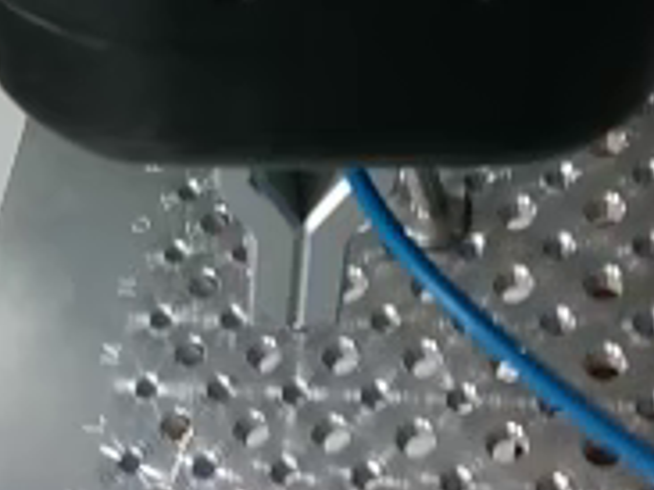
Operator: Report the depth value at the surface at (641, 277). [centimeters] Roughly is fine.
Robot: 26 cm or so.
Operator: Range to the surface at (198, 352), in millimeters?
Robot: 282 mm, roughly.
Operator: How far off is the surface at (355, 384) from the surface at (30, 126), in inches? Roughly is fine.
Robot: Roughly 6 in.
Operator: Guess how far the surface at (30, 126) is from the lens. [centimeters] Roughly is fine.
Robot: The depth is 33 cm.
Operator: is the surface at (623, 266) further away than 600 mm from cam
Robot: No
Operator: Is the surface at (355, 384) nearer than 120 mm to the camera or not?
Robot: No
